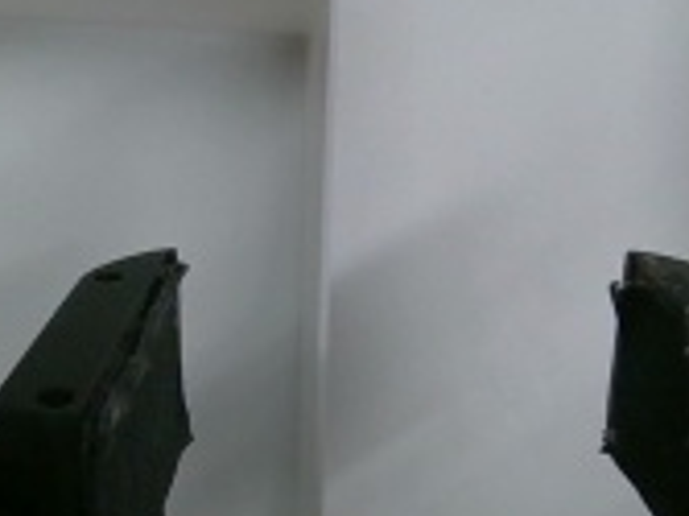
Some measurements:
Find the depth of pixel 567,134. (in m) 0.146 m
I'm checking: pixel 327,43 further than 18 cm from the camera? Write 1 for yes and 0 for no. 0
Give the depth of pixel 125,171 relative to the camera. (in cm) 13.5 cm
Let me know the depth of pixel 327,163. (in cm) 12.0 cm
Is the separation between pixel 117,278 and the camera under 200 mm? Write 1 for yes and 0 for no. 1
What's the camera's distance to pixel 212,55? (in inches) 5.4 in
